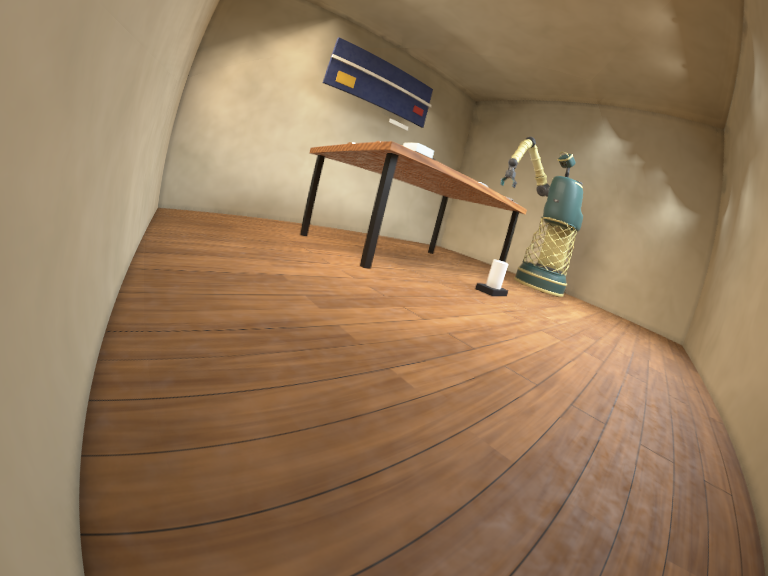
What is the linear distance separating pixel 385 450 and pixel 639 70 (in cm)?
371.5

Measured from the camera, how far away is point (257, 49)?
222.2 cm

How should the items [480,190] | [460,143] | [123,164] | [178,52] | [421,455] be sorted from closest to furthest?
[421,455] < [123,164] < [178,52] < [480,190] < [460,143]

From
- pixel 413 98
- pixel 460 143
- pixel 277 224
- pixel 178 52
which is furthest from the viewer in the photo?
pixel 460 143

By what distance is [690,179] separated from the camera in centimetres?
200.1

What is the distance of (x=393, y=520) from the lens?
12.14 inches

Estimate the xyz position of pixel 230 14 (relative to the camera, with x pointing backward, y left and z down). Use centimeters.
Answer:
(-187.3, 150.8, -268.6)

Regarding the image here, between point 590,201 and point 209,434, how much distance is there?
4.034 metres

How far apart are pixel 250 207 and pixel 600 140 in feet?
13.730

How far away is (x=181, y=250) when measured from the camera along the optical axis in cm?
118.3

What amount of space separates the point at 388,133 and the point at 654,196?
3.337 m

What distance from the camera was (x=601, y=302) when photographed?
2.944 meters

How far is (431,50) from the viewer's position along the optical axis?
118.16 inches

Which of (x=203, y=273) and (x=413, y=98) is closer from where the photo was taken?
(x=203, y=273)

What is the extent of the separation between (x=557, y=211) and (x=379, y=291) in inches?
88.64

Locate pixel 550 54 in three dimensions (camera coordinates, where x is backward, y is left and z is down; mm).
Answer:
(-2243, -1771, -2483)

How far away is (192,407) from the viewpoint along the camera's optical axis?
1.299ft

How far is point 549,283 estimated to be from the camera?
2645 millimetres

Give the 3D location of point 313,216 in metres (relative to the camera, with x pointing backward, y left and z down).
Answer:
(-3.357, 0.802, -0.813)

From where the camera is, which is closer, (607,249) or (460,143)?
(607,249)

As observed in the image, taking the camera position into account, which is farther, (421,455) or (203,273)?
(203,273)

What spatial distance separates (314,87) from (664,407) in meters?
3.755

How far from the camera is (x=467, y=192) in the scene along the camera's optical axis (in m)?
2.401
